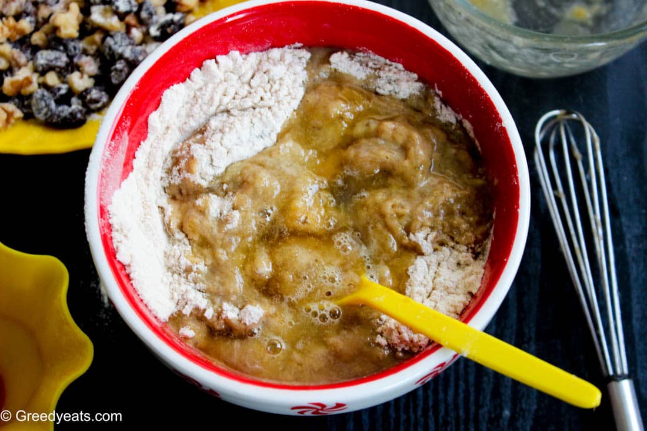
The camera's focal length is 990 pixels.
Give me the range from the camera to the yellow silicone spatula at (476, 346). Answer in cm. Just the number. 40.1
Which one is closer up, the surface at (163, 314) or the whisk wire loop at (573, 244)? surface at (163, 314)
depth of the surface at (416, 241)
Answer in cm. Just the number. 45.1
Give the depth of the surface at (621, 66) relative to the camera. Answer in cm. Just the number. 57.3
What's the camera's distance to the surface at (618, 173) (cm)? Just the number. 54.4
